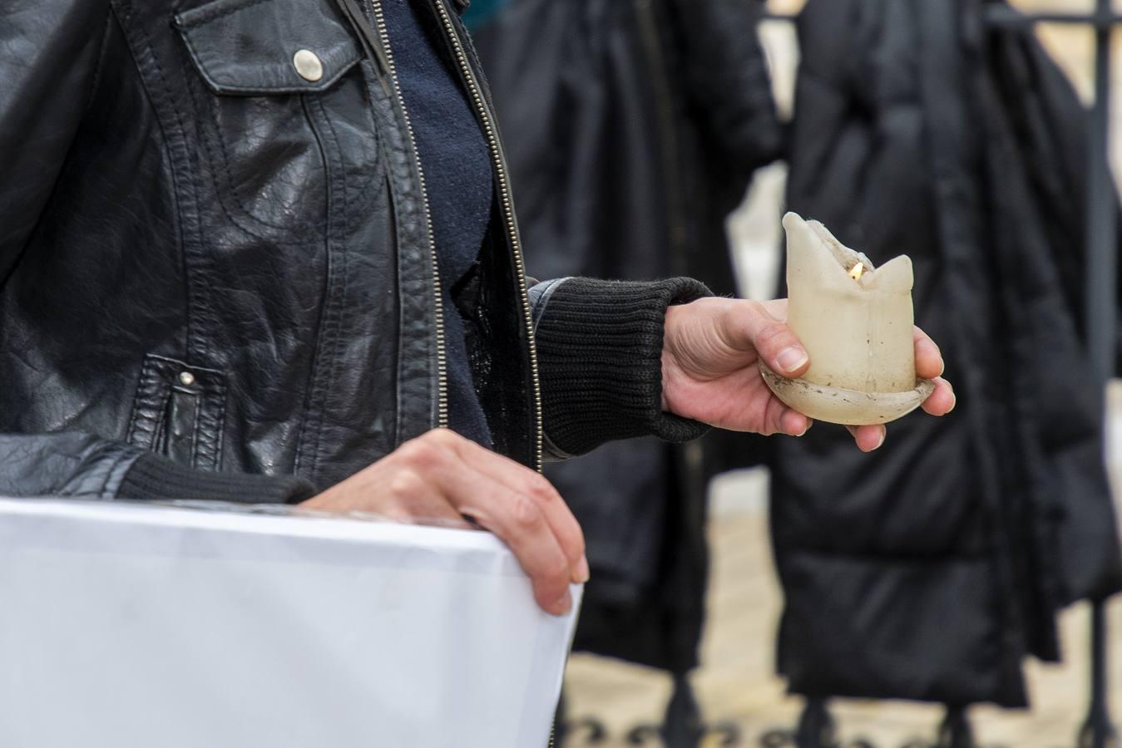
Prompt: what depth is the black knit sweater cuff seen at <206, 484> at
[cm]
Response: around 112.7 centimeters

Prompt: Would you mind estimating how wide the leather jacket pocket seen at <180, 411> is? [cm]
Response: around 6.0 centimeters

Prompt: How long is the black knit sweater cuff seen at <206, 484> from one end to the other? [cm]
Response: around 9.5 centimeters

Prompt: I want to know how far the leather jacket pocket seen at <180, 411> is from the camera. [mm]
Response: around 1259 millimeters

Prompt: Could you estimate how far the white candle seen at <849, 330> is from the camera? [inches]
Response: around 50.4 inches

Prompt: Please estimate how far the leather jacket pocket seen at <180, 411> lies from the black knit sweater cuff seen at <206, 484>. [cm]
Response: around 14.0 centimeters

